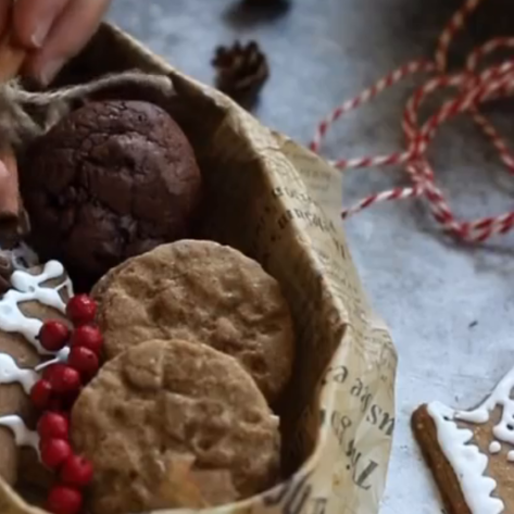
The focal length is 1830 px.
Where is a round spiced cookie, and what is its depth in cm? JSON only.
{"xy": [201, 306], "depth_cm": 58.9}
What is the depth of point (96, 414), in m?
0.56
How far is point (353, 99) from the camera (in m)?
0.79
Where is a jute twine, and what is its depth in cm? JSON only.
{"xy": [20, 102], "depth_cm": 62.1}
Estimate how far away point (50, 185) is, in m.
0.62
